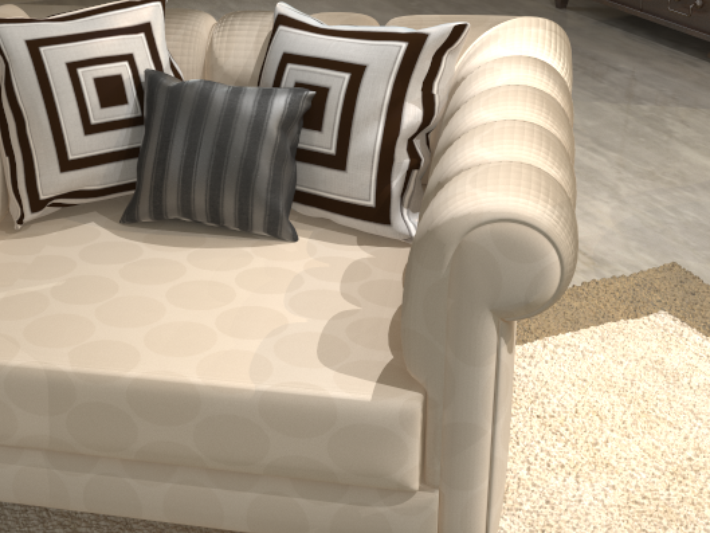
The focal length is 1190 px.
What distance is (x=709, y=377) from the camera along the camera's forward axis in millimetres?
1807

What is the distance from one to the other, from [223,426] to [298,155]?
1.29 feet

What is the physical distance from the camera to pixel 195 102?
4.59 ft

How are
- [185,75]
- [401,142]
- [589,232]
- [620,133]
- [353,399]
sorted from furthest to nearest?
[620,133] → [589,232] → [185,75] → [401,142] → [353,399]

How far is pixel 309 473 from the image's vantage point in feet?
3.91

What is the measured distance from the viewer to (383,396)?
1.15 meters

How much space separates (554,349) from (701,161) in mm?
911

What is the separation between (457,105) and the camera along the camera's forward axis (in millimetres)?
1395

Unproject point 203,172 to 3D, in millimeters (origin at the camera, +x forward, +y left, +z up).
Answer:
(1385, 178, 110)

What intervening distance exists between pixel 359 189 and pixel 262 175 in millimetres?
116

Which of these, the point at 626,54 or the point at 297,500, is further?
the point at 626,54

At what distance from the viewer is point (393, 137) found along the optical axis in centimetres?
140

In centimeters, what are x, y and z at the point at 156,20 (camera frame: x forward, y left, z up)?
(150, 25, 32)

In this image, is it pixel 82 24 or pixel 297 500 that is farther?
pixel 82 24

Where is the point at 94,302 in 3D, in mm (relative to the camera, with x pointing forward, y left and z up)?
(1284, 285, -40)

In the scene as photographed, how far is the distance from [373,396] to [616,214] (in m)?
1.32

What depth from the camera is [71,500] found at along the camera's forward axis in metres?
1.26

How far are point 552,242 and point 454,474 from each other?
0.87 ft

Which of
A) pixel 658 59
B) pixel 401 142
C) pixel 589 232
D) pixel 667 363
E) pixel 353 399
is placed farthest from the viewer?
pixel 658 59

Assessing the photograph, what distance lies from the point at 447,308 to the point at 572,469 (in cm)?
58

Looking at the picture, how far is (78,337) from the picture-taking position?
1227mm

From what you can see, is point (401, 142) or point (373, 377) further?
point (401, 142)

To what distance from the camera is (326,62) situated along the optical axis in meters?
1.42
